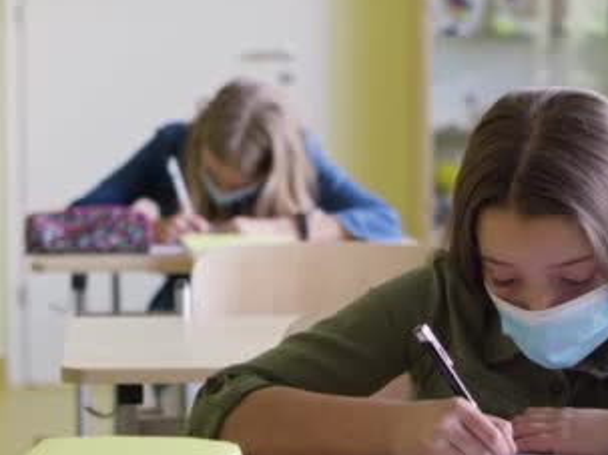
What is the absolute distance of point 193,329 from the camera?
9.49 feet

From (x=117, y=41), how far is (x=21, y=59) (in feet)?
1.13

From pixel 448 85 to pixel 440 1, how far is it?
306mm

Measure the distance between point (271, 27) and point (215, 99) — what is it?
7.83 ft

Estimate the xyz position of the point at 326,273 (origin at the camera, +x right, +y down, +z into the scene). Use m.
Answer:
(0.03, 0.07, 3.07)

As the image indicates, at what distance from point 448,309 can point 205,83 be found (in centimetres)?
499

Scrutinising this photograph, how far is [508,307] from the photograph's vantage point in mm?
1846

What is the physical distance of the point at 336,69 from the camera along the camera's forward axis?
6955 mm

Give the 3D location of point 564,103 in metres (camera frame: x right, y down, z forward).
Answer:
(0.25, -0.12, 1.88)

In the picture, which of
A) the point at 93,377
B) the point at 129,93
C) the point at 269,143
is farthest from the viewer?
the point at 129,93

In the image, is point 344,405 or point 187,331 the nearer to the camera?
point 344,405

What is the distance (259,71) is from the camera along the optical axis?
6.92 m

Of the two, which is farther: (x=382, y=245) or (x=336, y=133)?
(x=336, y=133)

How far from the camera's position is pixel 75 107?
6861 millimetres

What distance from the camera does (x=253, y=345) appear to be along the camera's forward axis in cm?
272

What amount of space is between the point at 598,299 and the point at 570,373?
0.41 ft

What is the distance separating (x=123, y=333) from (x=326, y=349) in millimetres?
958

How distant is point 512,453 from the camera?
1676mm

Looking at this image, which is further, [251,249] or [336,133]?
[336,133]

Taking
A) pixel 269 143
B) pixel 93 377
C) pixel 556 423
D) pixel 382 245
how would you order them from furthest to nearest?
1. pixel 269 143
2. pixel 382 245
3. pixel 93 377
4. pixel 556 423

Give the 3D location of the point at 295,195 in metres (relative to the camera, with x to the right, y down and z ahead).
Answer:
(-0.02, -0.08, 4.55)

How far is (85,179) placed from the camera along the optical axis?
22.5 feet

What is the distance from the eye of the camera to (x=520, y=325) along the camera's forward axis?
6.08 ft
